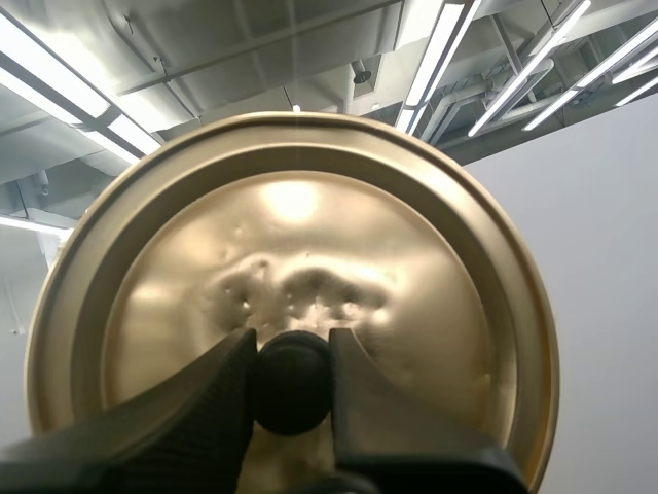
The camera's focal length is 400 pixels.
the surface at x=401, y=31 depth (centimeters) = 245
the surface at x=390, y=44 minus the surface at x=125, y=16 depth (centimeters) = 66
line length the surface at x=390, y=44 to the surface at x=125, y=16 (centimeters) = 151
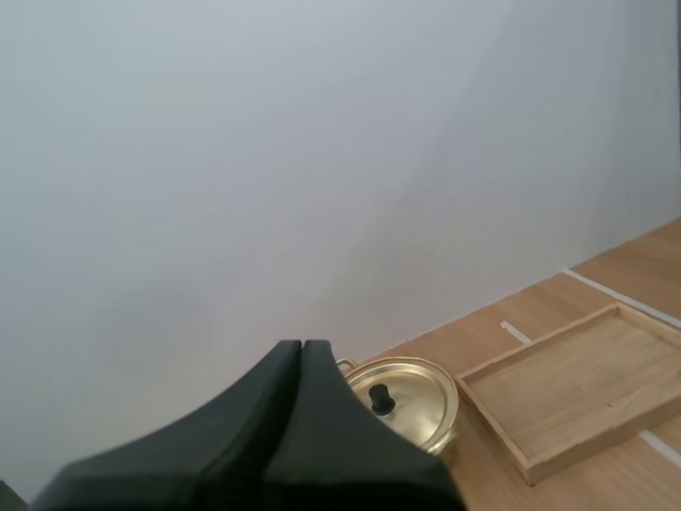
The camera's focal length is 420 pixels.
the surface at x=77, y=22 depth (centimeters) = 46
line length the surface at x=505, y=293 to the surface at x=560, y=324 (centimeters) = 12
